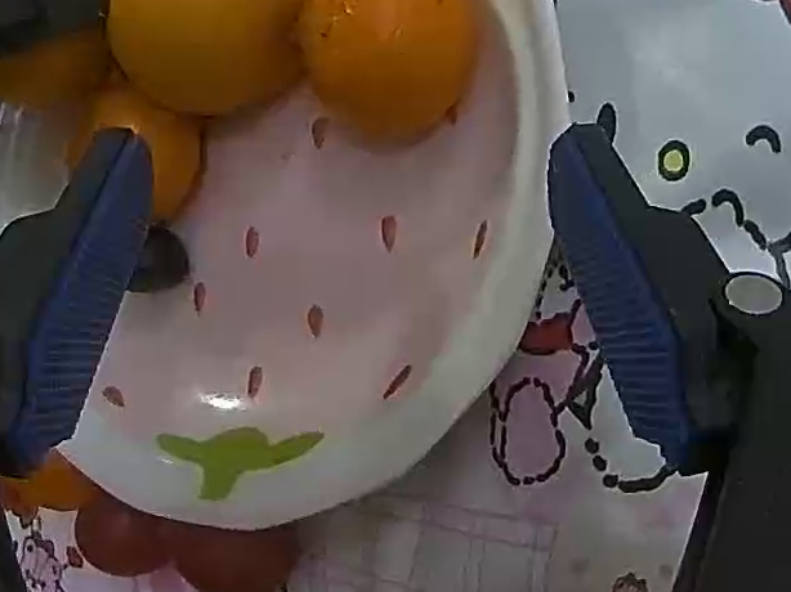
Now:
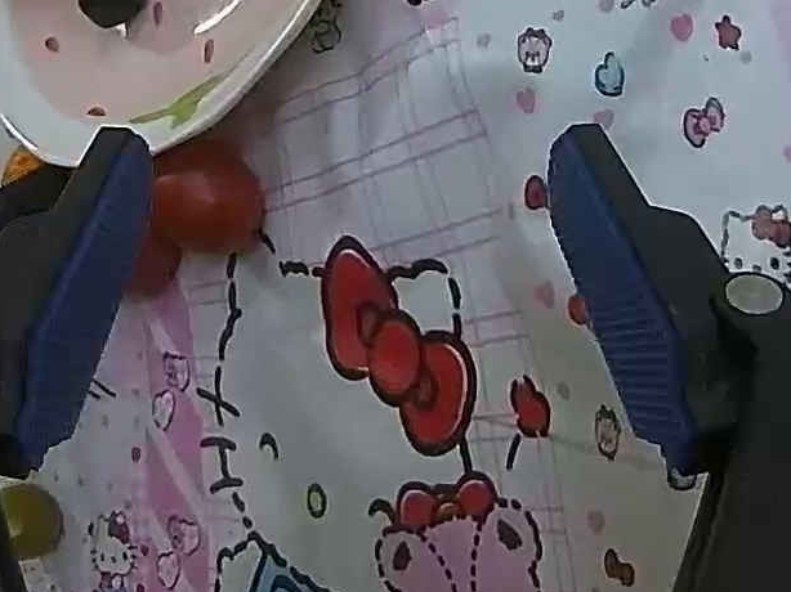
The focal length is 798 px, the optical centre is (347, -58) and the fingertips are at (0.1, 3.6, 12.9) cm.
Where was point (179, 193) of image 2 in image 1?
[197, 542]
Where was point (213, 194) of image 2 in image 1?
[235, 557]
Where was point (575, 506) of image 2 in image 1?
out of view
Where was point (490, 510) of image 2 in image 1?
out of view
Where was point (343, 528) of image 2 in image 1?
out of view
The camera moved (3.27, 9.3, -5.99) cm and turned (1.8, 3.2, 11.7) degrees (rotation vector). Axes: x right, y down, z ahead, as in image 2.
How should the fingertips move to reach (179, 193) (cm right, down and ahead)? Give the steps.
Match in image 1: (197, 542)
Lens distortion: too large to triangulate
Estimated depth ≈ 20.8 cm
Right of the camera ≈ -4.6 cm
Down from the camera ≈ 6.9 cm
Offset = (right, down, depth) − fingertips = (-4.6, 6.9, 20.8) − (0.1, 3.6, 12.9) = (-4.7, 3.3, 7.9) cm
Is that point where the fingertips would close? no
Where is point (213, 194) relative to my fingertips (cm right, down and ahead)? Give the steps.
Match in image 1: (235, 557)
Lens distortion: too large to triangulate
Estimated depth ≈ 20.5 cm
Right of the camera ≈ -3.6 cm
Down from the camera ≈ 6.8 cm
Offset = (right, down, depth) − fingertips = (-3.6, 6.8, 20.5) − (0.1, 3.6, 12.9) = (-3.7, 3.2, 7.6) cm
Is that point where the fingertips would close? no
